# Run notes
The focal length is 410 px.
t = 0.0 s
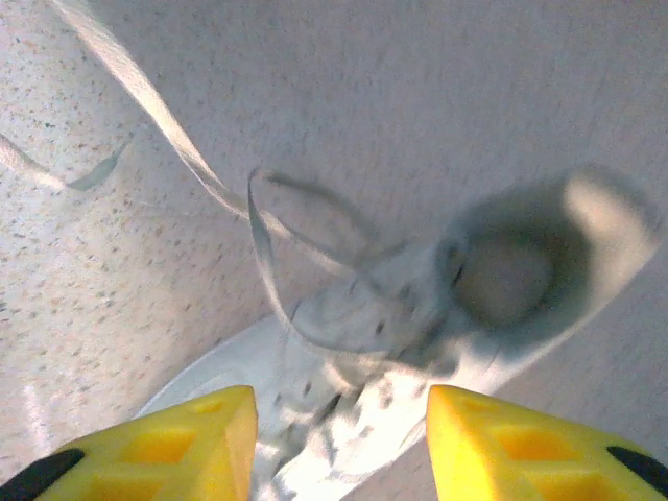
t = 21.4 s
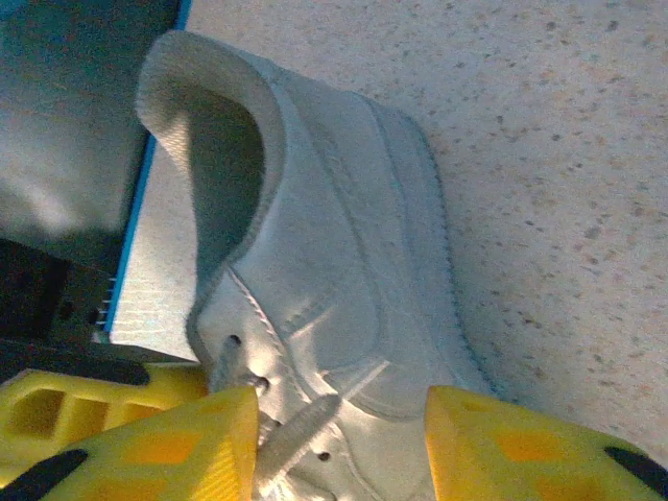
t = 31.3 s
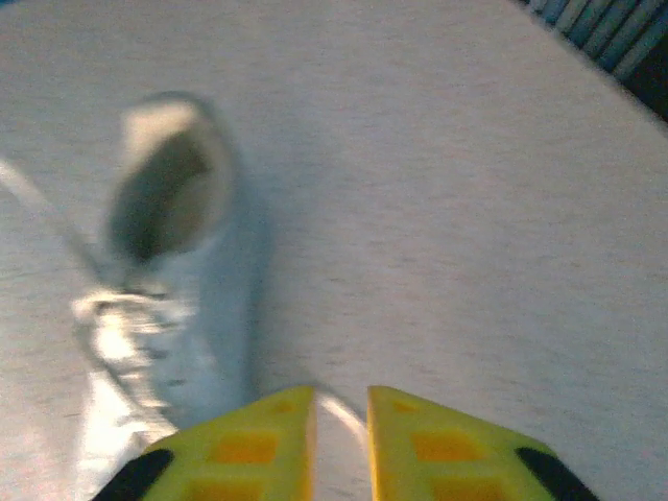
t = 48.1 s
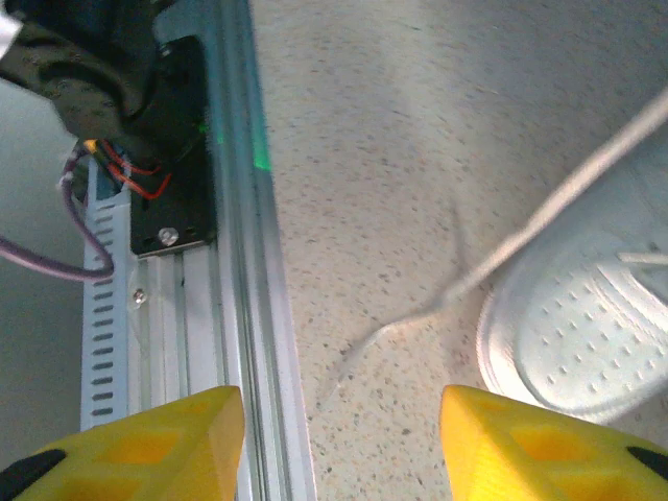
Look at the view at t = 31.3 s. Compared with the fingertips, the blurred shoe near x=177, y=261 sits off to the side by 72 mm to the left.
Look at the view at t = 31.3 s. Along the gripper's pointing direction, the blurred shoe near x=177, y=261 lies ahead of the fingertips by 93 mm.
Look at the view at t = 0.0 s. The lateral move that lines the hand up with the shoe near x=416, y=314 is 28 mm to the right.
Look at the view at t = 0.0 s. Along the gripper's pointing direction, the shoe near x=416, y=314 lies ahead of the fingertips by 57 mm.
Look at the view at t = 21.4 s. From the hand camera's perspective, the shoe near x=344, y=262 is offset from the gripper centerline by 14 mm up.
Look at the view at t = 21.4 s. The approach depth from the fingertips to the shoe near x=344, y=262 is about 44 mm.
